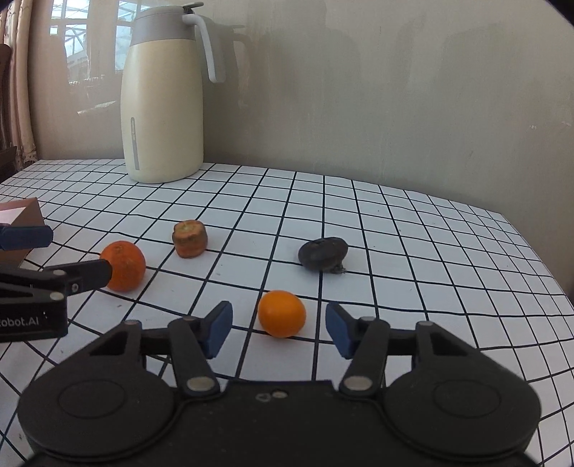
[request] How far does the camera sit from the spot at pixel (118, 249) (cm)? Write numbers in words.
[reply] Eighteen centimetres
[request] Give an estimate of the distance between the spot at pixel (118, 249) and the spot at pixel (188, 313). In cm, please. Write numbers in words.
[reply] Seven centimetres
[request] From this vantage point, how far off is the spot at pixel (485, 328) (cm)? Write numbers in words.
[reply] Eighteen centimetres
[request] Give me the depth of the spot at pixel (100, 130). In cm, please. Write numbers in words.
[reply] Forty-six centimetres
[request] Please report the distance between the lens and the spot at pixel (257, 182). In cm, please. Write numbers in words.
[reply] Thirty-eight centimetres
